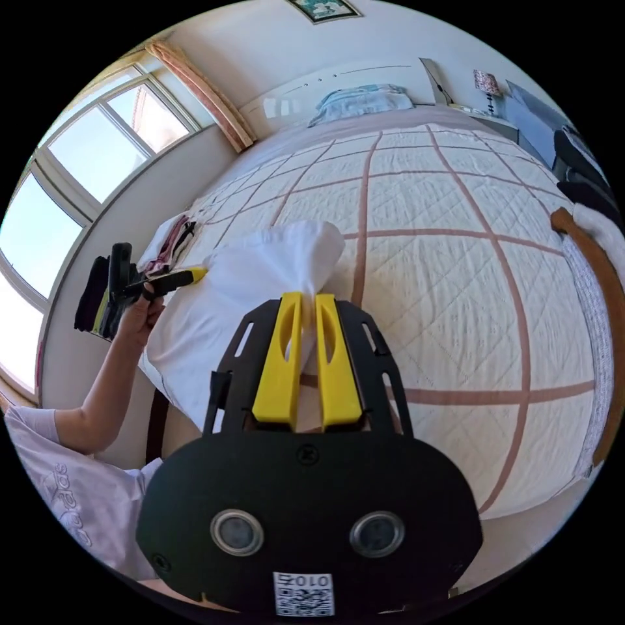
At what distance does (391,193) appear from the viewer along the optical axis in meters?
0.25

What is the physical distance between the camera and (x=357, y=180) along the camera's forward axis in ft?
1.00

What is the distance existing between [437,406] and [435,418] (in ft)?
0.03

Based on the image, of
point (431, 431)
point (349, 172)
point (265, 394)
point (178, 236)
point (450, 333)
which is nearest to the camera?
point (265, 394)

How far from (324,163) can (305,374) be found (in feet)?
1.81

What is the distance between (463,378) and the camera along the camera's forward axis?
0.392 ft

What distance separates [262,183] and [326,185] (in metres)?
0.32

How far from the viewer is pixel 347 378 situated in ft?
0.23

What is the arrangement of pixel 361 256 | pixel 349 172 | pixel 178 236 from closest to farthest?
pixel 361 256
pixel 349 172
pixel 178 236

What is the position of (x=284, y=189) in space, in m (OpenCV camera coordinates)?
(-0.074, -0.338, 0.401)

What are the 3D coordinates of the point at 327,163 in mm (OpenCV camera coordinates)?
(39, -432, 399)

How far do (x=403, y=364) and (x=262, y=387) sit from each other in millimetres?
128

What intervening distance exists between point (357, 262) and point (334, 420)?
190 millimetres

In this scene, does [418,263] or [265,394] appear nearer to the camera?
[265,394]

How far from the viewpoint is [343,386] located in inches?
2.73

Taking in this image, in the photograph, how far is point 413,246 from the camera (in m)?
0.19

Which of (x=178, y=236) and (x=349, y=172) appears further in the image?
(x=178, y=236)

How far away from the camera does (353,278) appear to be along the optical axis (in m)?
0.20

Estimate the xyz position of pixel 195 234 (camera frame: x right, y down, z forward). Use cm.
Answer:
(-43.2, -31.0, 54.7)

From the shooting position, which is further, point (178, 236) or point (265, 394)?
point (178, 236)

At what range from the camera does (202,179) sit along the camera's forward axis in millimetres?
1076

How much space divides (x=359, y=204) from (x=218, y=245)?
347 mm

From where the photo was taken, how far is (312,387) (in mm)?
173
